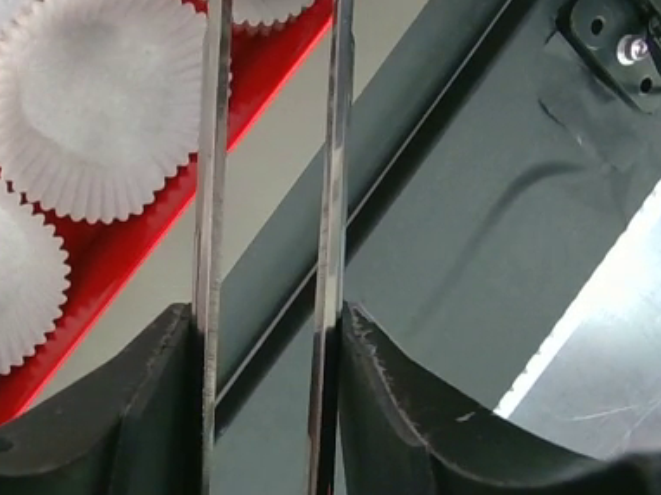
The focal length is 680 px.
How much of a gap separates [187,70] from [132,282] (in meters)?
0.09

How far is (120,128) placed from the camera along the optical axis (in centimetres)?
21.5

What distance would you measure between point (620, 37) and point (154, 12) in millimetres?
207

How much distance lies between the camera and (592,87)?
31.3 centimetres

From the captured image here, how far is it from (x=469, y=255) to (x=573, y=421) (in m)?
0.12

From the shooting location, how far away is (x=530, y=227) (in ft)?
1.05

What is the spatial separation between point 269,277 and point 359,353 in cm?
17.4

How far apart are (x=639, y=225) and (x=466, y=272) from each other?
100mm

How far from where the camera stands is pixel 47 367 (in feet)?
0.64

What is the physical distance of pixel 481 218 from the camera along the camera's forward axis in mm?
310

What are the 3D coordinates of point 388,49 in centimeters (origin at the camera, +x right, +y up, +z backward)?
(2.3, 7.9, -27.2)

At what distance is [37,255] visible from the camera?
20.9cm

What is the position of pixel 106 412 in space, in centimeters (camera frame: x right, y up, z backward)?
(-2.9, -2.1, -8.5)

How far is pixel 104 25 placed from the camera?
20.3 cm

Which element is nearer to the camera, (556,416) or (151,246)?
(151,246)

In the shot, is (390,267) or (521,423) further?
(521,423)

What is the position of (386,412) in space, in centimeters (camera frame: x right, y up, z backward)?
(0.7, -2.1, -8.9)

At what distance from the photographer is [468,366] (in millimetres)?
329

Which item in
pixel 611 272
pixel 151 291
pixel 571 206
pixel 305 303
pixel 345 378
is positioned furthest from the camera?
pixel 611 272

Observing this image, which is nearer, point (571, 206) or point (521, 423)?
point (571, 206)

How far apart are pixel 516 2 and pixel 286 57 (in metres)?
0.14

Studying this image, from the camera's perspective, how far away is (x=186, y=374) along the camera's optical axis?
128 millimetres

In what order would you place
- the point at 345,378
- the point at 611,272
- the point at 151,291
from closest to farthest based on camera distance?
1. the point at 345,378
2. the point at 151,291
3. the point at 611,272
